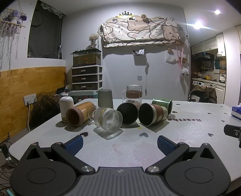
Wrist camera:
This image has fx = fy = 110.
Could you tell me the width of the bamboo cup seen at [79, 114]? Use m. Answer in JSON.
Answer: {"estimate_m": 0.069}
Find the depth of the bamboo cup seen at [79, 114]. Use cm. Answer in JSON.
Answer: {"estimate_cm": 37.1}
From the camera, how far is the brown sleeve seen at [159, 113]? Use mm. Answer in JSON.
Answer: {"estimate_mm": 382}
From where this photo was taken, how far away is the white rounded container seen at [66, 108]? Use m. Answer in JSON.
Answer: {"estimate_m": 0.406}
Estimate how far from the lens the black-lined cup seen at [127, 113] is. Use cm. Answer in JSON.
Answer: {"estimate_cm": 41.8}
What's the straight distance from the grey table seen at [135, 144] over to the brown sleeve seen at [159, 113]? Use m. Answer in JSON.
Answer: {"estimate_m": 0.156}
